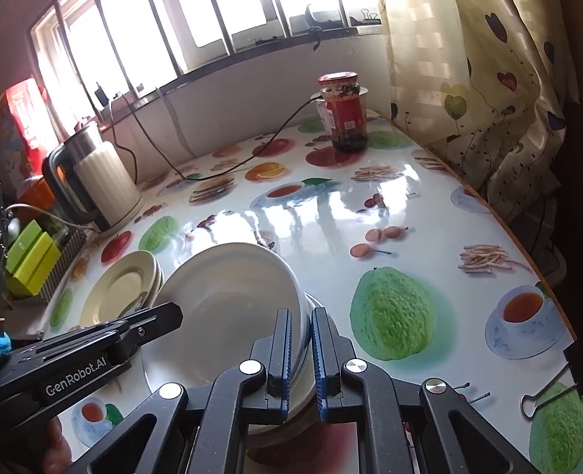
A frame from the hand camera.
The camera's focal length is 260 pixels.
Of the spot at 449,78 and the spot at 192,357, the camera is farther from the spot at 449,78.
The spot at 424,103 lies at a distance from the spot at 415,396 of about 547 mm.
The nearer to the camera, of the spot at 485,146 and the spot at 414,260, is the spot at 414,260.
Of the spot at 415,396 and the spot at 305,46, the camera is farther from the spot at 305,46.
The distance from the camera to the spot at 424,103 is 430 mm.
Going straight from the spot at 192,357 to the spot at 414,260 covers 211 mm.
